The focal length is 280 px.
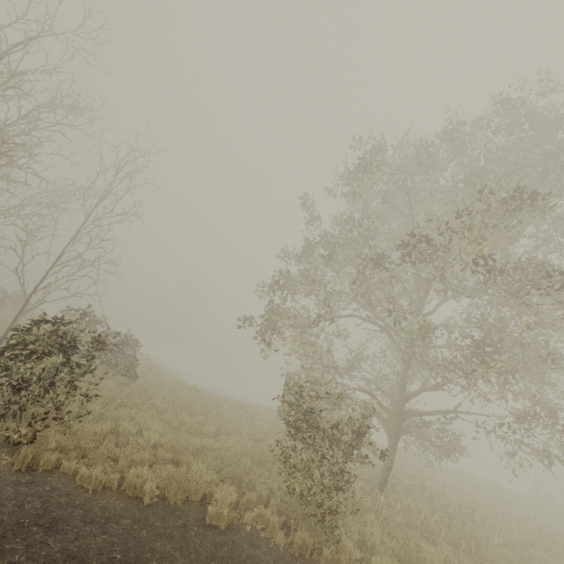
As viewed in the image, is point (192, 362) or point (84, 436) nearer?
point (84, 436)

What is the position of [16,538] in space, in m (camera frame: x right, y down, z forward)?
(-3.76, 3.62, 3.99)

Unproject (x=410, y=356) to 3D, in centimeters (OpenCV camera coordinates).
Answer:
(483, 280, 1062)

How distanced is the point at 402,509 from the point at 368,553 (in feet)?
12.7

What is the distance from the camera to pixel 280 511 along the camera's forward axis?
22.3 ft

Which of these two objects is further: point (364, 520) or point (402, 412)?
point (402, 412)

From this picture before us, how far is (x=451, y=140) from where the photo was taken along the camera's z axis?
9.33m

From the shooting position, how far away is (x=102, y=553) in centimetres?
422

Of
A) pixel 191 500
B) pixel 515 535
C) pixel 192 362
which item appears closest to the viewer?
pixel 191 500

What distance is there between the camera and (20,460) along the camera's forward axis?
5.40 metres

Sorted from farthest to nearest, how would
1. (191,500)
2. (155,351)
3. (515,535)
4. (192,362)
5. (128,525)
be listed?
(192,362) → (155,351) → (515,535) → (191,500) → (128,525)

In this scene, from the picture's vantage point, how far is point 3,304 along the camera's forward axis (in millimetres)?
20984

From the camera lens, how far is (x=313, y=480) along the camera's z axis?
21.2ft

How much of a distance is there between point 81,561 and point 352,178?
1213 cm

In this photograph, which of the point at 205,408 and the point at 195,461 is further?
the point at 205,408

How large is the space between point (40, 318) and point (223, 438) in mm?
6623

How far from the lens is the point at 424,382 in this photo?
1057 centimetres

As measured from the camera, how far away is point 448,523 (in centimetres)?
870
